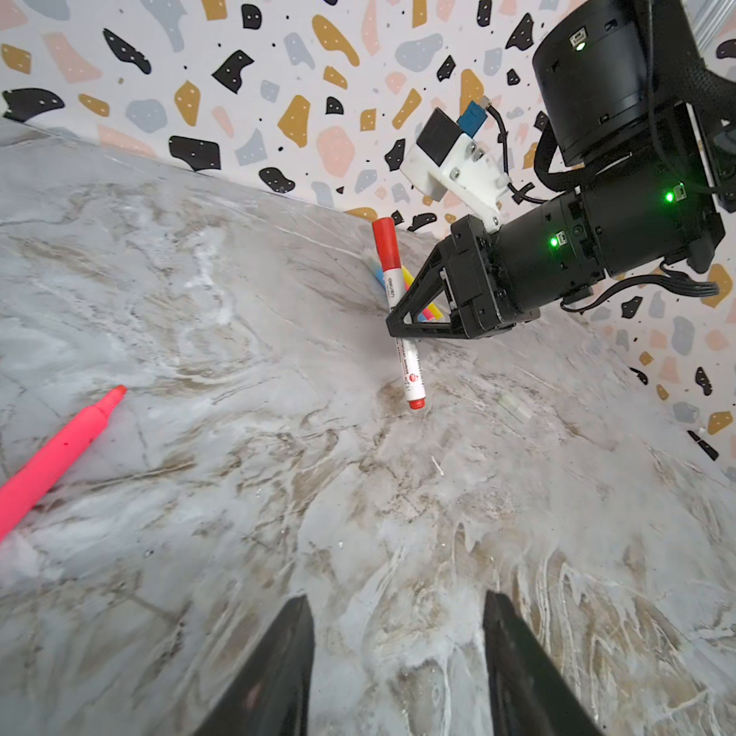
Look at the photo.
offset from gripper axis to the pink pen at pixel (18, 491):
17.5 cm to the left, 3.8 cm down.
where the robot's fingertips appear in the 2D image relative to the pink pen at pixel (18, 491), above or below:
Below.
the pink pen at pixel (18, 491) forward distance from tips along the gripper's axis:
9.1 cm.
